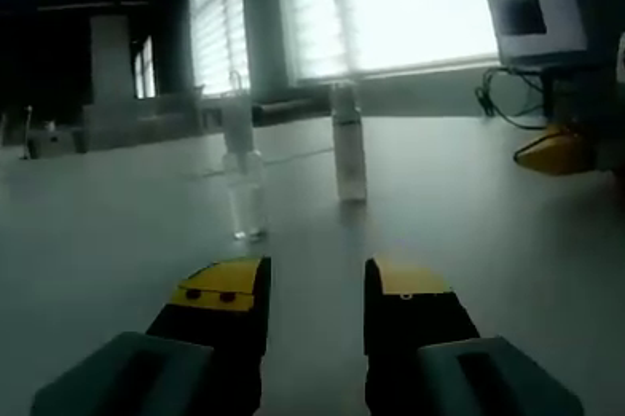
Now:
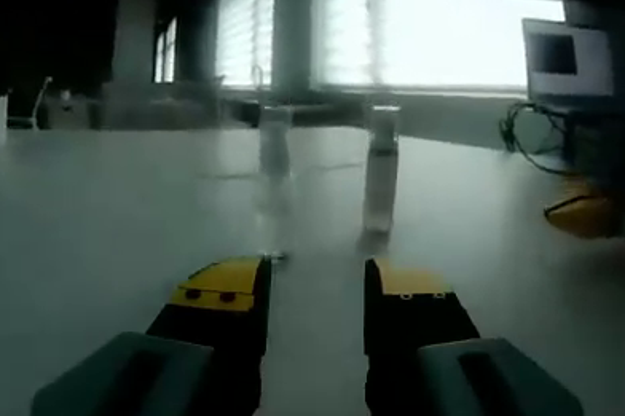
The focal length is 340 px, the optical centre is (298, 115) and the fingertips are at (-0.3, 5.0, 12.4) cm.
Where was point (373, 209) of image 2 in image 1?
[346, 179]
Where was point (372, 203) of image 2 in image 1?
[344, 173]
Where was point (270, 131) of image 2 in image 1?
[229, 114]
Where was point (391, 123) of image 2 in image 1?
[350, 93]
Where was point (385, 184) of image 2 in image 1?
[352, 152]
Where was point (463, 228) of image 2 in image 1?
[443, 197]
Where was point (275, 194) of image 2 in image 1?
[244, 173]
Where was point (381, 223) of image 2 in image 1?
[356, 192]
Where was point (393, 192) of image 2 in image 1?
[362, 160]
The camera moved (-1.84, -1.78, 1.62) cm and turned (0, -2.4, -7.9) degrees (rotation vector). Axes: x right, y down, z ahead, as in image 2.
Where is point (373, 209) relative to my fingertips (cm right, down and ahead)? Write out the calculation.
Same point in image 1: (346, 179)
Lens distortion: too large to triangulate
Depth ≈ 31.0 cm
Right of the camera ≈ 7.2 cm
Down from the camera ≈ 9.0 cm
Offset = (right, down, depth) − fingertips = (7.2, 9.0, 31.0) − (-0.3, 5.0, 12.4) = (7.5, 4.0, 18.6) cm
Between the fingers? no
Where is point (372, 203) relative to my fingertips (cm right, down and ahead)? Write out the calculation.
Same point in image 1: (344, 173)
Lens distortion: too large to triangulate
Depth ≈ 31.0 cm
Right of the camera ≈ 7.0 cm
Down from the camera ≈ 8.3 cm
Offset = (right, down, depth) − fingertips = (7.0, 8.3, 31.0) − (-0.3, 5.0, 12.4) = (7.3, 3.3, 18.6) cm
Between the fingers? no
